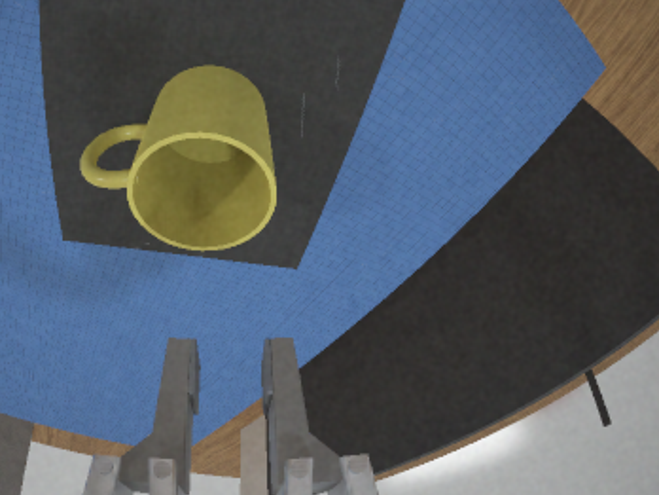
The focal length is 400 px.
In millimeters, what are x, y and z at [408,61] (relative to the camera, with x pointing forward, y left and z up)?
(249, -58, 124)

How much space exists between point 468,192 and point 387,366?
473 millimetres

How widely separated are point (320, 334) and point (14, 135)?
0.385 m

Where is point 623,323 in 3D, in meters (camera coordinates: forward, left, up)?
(0.403, -0.374, -0.083)

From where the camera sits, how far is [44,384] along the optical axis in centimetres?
49.5

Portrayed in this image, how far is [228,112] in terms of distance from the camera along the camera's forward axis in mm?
186

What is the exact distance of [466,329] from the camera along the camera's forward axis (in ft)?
2.014

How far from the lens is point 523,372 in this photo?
502 mm

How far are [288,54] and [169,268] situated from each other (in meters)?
0.225

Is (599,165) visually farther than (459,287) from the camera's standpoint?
No

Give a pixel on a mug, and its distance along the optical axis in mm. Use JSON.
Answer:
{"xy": [197, 173], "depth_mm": 260}

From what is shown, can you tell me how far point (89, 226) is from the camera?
29.6 centimetres

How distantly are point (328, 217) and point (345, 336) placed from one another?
577mm

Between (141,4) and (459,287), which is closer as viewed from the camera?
(141,4)

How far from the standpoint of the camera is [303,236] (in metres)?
0.348

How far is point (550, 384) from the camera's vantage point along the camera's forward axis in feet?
1.514

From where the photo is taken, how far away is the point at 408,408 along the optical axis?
65.1 centimetres
